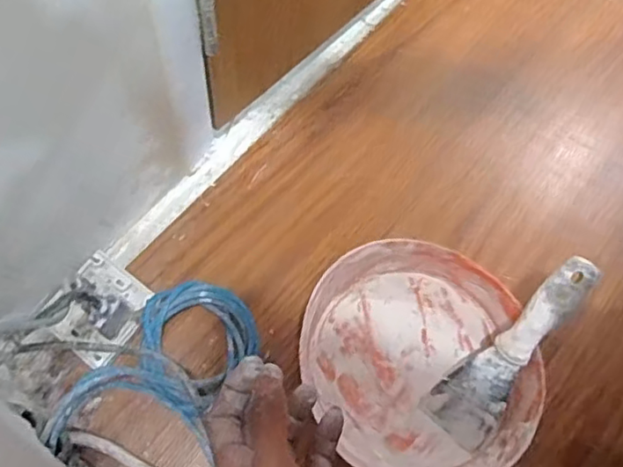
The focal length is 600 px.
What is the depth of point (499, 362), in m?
0.52
